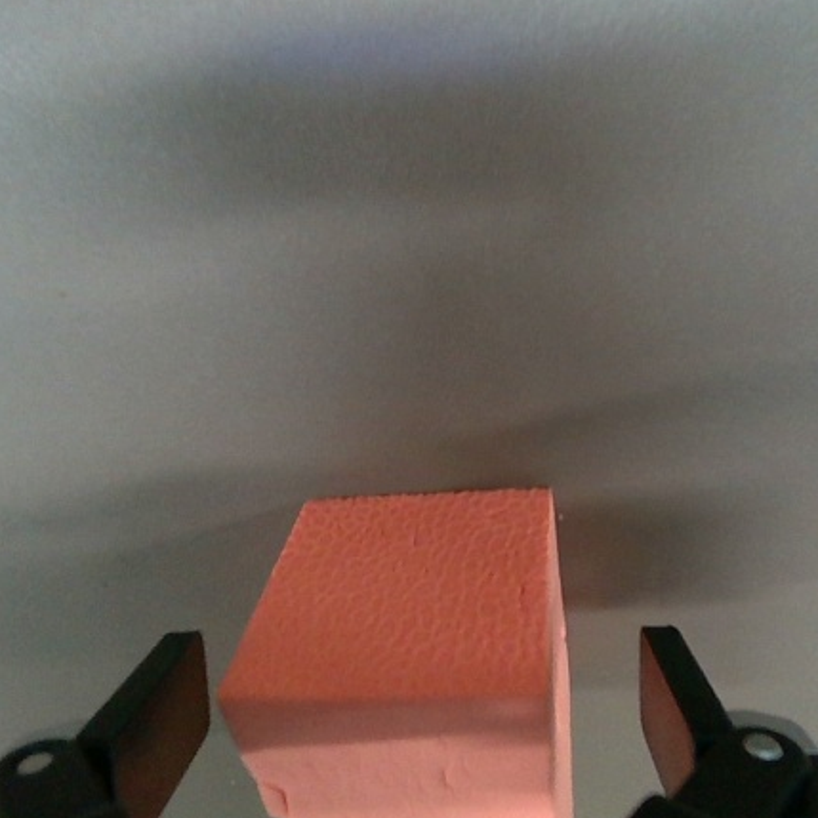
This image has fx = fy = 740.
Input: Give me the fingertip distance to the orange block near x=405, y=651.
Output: 3.0 cm.
